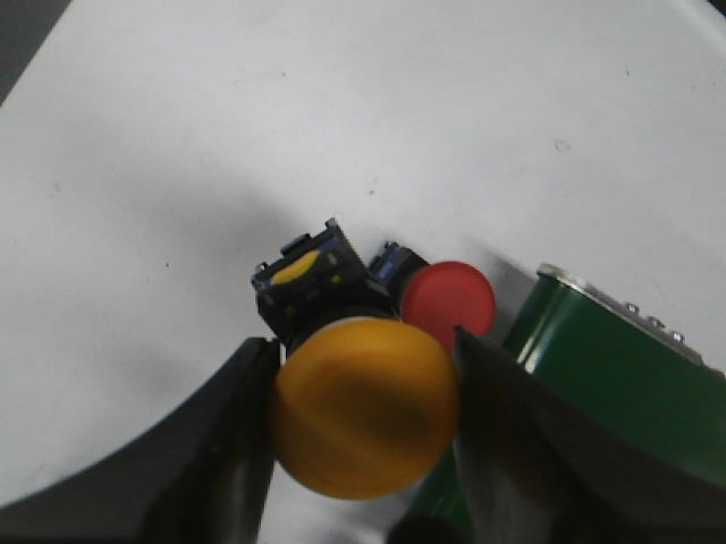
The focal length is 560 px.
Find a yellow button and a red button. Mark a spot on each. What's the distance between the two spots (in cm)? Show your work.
Yellow button: pixel (364, 399), depth ≈ 10.3 cm
Red button: pixel (449, 295), depth ≈ 21.4 cm
Gap across the image ≈ 3.4 cm
Depth gap = 21.4 - 10.3 = 11.1 cm
Distance = sqrt(gap across the image^2 + depth gap^2) = sqrt(3.4^2 + 11.1^2) = 11.6 cm
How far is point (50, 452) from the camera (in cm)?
25.6
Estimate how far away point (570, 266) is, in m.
0.309
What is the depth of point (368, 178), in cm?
27.9
